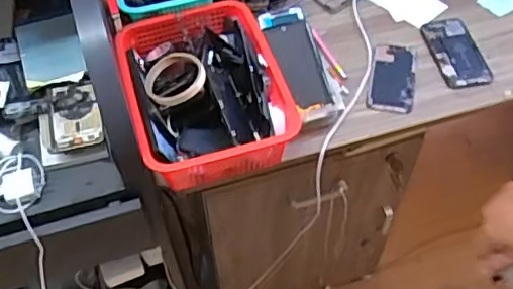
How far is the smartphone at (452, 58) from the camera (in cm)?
93.6
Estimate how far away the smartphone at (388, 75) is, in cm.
92.0
